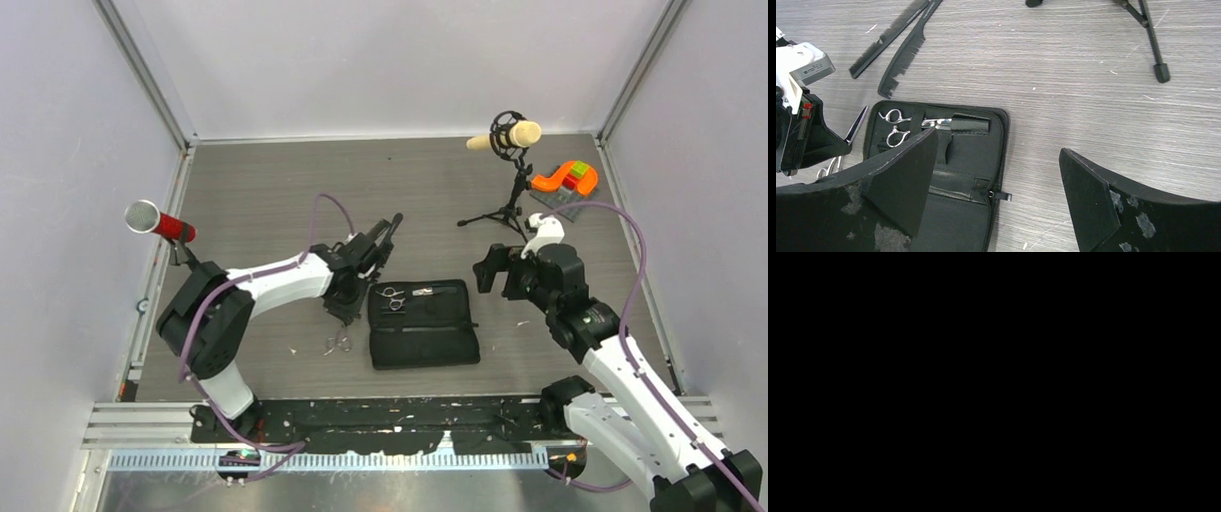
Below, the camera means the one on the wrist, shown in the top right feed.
Question: how far is it the case at <971, 158> to the point at <856, 61>
Answer: 0.275 meters

Question: From the camera's point of view, is the point at <870, 78> or the case at <971, 158> farther away?
Answer: The point at <870, 78>

Question: State how much farther from the camera the point at <983, 78> is than the point at <1205, 132>.
Answer: 0.082 meters

Question: Estimate the real-world distance between the point at <983, 78> and the point at <1210, 216>.
Answer: 0.291 meters

Question: What's the depth to the point at <1031, 198>?
Answer: 0.276 meters

Question: Distance of the point at <856, 61> from the lens?
Answer: 0.390 meters

Question: Which one is closer up, the point at <929, 18> or the point at <1210, 216>?
Answer: The point at <1210, 216>

